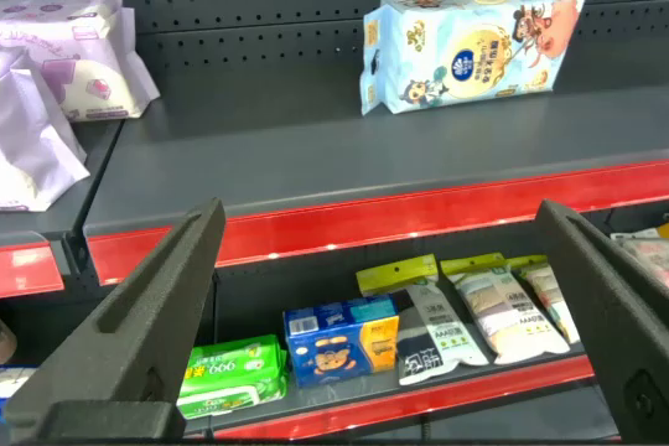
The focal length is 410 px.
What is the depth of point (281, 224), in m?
0.34
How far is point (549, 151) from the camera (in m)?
0.39
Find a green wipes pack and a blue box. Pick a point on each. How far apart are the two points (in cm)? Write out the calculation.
Green wipes pack: at (236, 372), depth ≈ 57.0 cm
Blue box: at (341, 336), depth ≈ 57.4 cm
Offset in the image plane ≈ 15.7 cm
Depth offset = 57.4 - 57.0 = 0.4 cm
Distance = √(offset in the image plane² + depth offset²) = √(15.7² + 0.4²) = 15.7 cm
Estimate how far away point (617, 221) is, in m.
0.87
